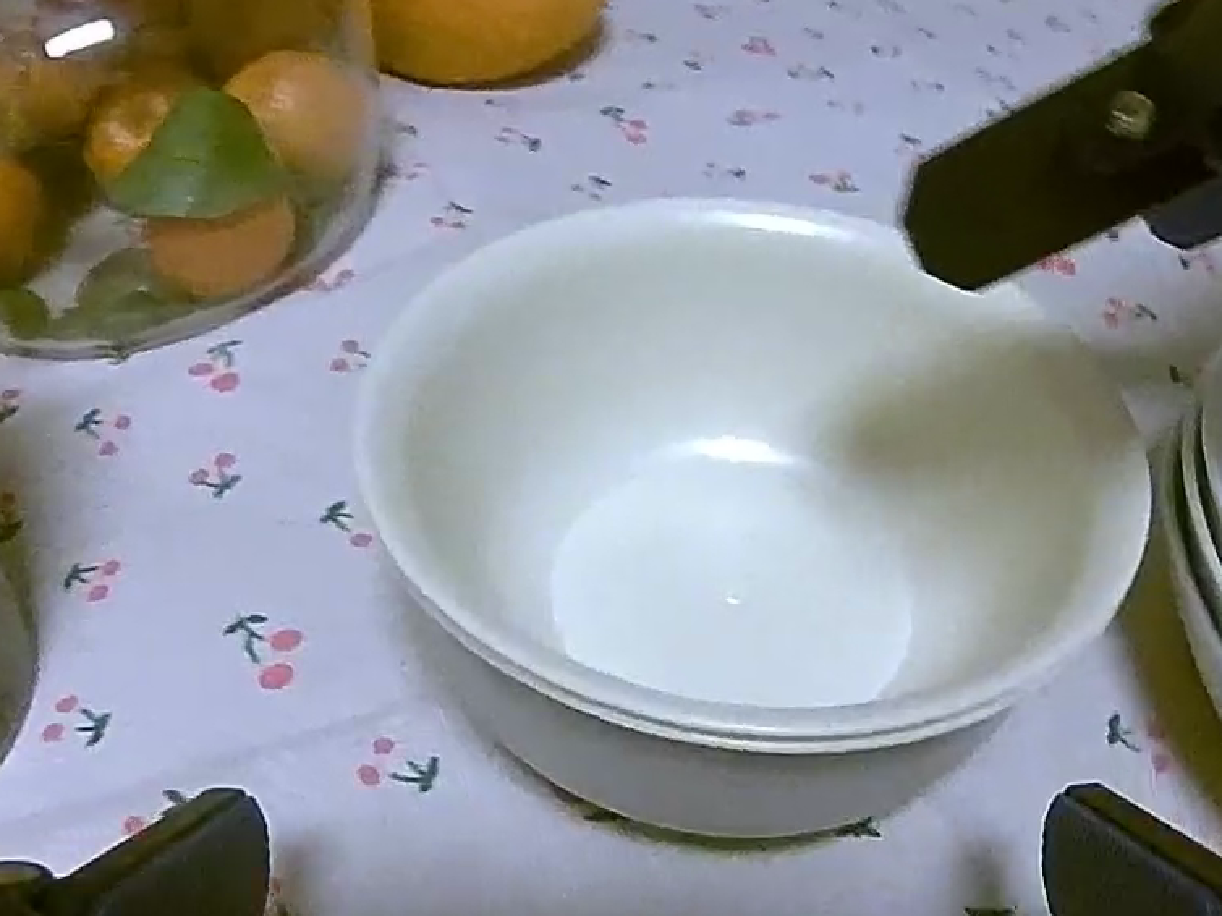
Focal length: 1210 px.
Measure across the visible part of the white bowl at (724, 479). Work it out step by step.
Physical size ≈ 11.8 cm
Edge pixels: (359, 431), (1146, 523)
Size in pixels = √((1146 - 359)² + (523 - 431)²) = 792 px
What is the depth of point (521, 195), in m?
0.320
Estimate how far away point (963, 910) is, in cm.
17.6
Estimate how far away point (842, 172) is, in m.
0.346
